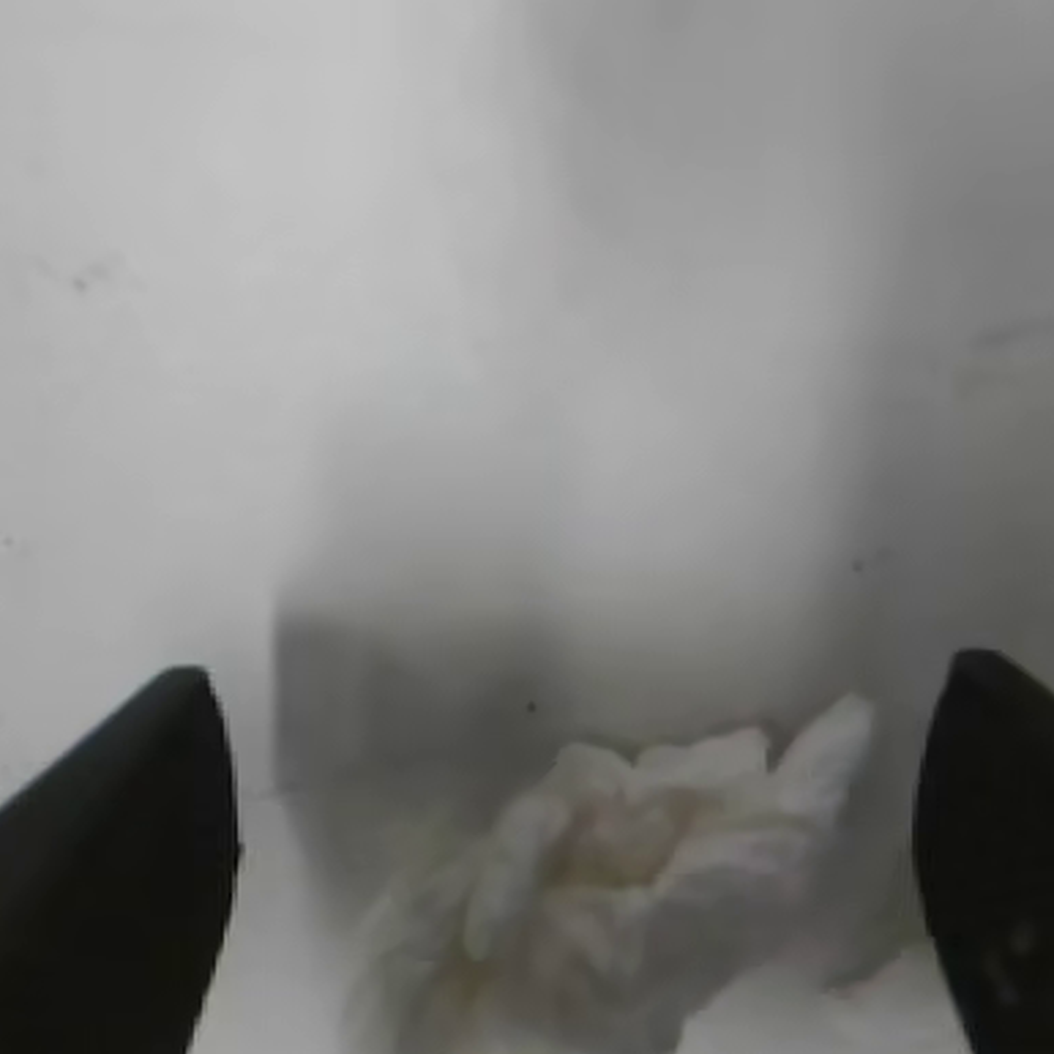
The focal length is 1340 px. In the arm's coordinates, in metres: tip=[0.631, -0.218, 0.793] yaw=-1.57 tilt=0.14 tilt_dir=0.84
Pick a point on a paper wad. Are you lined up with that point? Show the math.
Paper wad: pixel (602, 913)
Going straight down, the gripper lands at: (585, 739)
Gap right in the picture ≈ 0.002 m
Gap up in the picture ≈ -0.016 m
Picture right, in the arm's axes = (cos(yaw), sin(yaw)) = (cos(-1.57), sin(-1.57)) = (0.001, -1.000)
Picture up, in the arm's axes = (-sin(yaw), cos(yaw)) = (1.000, 0.001)
Move = gap right · picture right + gap up · picture up = 0.002 · (0.001, -1.000) + (-0.016) · (1.000, 0.001) = (-0.016, -0.002) m
Goal = tip + move = (0.631, -0.218) + (-0.016, -0.002) = (0.615, -0.220) m
Length of the move = √((-0.016)² + (-0.002)²) = 0.016 m
Lined up (within 0.02 m)? 0.016 < 0.02, so yes
